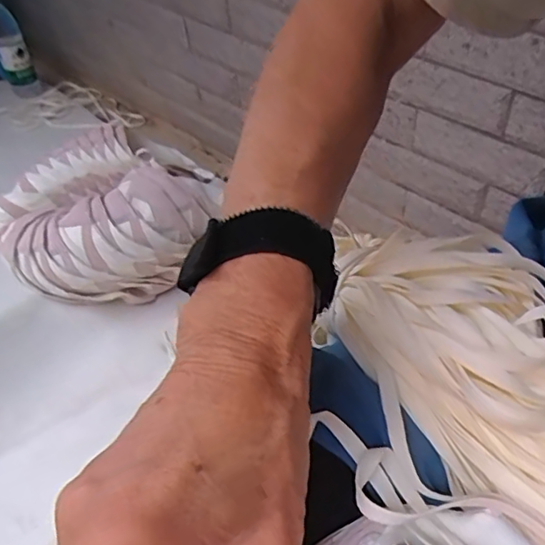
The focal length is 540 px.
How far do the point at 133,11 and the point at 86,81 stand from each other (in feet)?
1.444

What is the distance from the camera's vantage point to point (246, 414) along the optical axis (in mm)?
172

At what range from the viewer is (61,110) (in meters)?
1.417

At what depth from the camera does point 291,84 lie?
0.243 metres

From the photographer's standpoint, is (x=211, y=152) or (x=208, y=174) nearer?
(x=208, y=174)

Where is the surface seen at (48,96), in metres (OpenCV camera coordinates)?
(-0.560, -0.442, 1.472)

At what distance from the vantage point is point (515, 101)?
2.015 ft

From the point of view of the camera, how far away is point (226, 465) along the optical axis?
16.3 centimetres

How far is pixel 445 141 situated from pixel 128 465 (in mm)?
658

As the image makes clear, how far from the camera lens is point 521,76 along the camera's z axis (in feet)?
1.931

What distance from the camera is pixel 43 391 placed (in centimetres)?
82.9

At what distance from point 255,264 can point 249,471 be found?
72 mm

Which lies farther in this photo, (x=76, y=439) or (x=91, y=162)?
(x=91, y=162)

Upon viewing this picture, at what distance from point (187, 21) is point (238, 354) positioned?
0.966 meters

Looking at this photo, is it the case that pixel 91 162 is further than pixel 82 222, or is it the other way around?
pixel 91 162

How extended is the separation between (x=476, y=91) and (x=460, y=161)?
0.093 meters

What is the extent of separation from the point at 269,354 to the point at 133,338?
2.450ft

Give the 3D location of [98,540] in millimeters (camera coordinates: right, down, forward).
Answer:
(-46, 71, 146)

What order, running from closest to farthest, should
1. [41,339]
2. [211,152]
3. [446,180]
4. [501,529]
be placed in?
1. [501,529]
2. [446,180]
3. [41,339]
4. [211,152]

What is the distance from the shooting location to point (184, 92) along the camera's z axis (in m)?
1.131

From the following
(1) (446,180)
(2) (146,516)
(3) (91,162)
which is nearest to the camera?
(2) (146,516)

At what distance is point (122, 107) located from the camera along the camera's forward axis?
56.02 inches

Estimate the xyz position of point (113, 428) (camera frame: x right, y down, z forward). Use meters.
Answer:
(-0.235, 0.233, 0.828)
